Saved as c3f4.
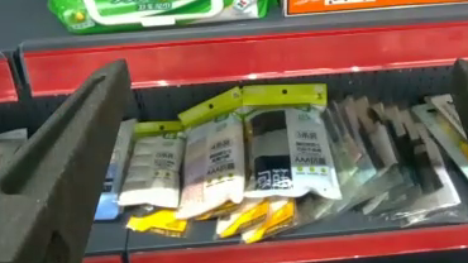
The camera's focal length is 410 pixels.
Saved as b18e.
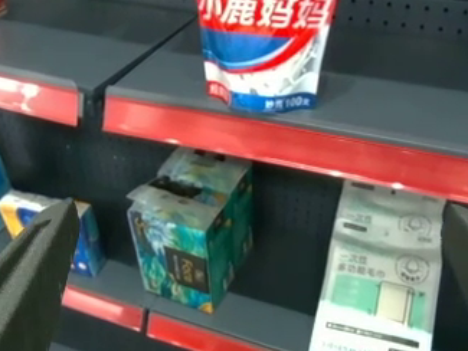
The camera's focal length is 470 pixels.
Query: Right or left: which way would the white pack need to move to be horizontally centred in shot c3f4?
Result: Right
